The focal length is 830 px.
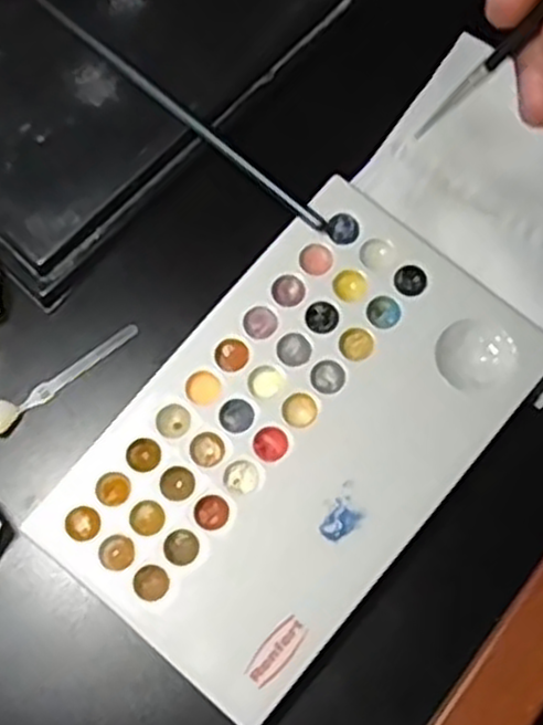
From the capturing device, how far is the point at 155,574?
243 mm

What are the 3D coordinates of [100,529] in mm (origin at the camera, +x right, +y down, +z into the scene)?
(-51, 51, 247)

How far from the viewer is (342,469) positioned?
25.2cm

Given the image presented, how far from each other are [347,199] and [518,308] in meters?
0.07

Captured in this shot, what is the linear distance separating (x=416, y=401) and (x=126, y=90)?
14.1cm

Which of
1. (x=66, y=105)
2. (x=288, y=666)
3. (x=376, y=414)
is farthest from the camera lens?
(x=66, y=105)

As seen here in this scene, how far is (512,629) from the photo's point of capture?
244mm

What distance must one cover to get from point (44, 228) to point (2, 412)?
0.06 metres

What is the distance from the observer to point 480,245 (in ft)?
0.92

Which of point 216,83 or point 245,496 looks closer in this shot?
point 245,496

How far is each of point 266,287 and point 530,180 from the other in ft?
0.32

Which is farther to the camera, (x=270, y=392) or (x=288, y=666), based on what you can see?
(x=270, y=392)

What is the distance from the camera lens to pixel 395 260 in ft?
0.89

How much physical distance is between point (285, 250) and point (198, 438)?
67mm

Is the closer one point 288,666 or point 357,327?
point 288,666

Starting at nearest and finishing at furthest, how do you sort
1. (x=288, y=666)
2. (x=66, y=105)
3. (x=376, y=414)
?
(x=288, y=666) < (x=376, y=414) < (x=66, y=105)

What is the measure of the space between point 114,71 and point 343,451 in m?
0.15

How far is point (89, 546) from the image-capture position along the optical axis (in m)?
0.24

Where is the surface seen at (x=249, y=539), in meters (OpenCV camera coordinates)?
(-0.006, 0.053, 0.245)

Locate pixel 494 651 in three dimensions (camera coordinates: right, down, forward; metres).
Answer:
(0.067, 0.086, 0.242)

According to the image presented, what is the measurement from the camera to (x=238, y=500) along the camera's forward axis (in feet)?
0.82

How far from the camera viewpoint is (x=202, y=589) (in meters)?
0.24

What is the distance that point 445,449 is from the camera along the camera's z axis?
0.25 m
